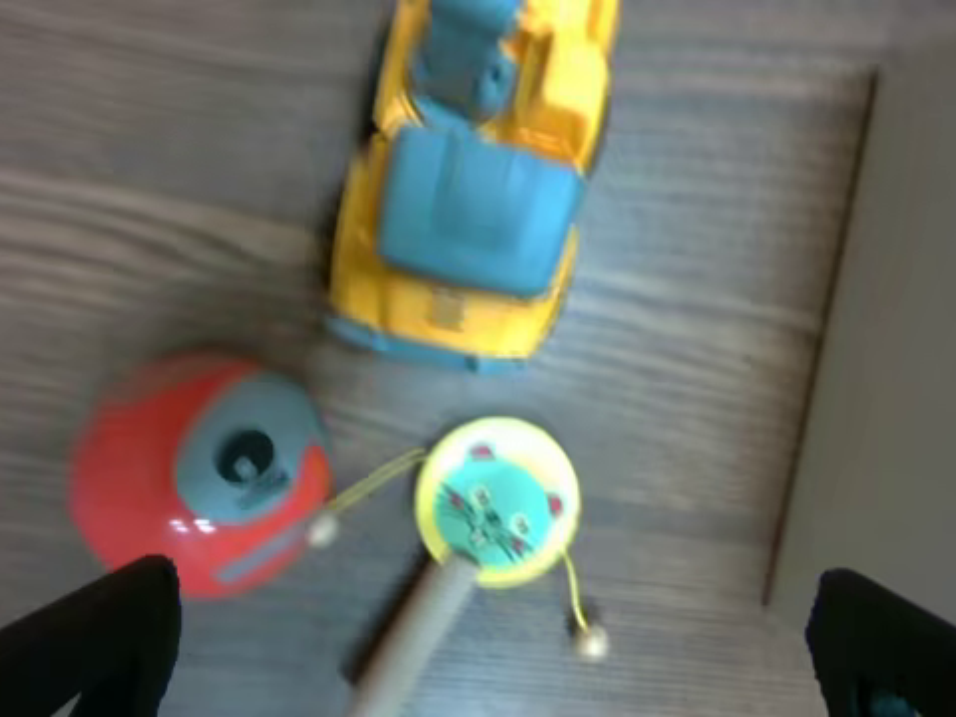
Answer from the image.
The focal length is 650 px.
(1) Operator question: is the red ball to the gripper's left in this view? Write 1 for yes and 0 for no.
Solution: 1
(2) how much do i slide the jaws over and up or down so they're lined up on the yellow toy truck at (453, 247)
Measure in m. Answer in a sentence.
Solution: Jog 0.009 m to the left and 0.035 m up.
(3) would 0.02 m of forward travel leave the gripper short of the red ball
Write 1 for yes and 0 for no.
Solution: 1
